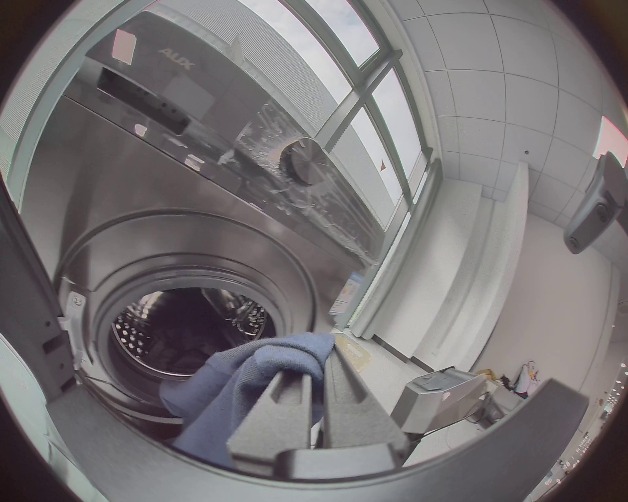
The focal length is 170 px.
Check whether the distance from the camera to the point at (322, 124) is below 1.6 metres. Reply YES or NO.
=> YES
Check whether the distance from the camera to the point at (401, 271) is below 5 metres. Reply YES or NO.
=> YES
Check whether the distance from the camera to the point at (280, 165) is below 0.13 metres. Reply YES or NO.
=> NO
Check whether the distance from the camera to the point at (379, 189) is below 0.9 metres. Reply YES or NO.
=> NO
Check whether the distance from the camera to the point at (374, 152) is below 0.6 metres. Reply YES or NO.
=> NO
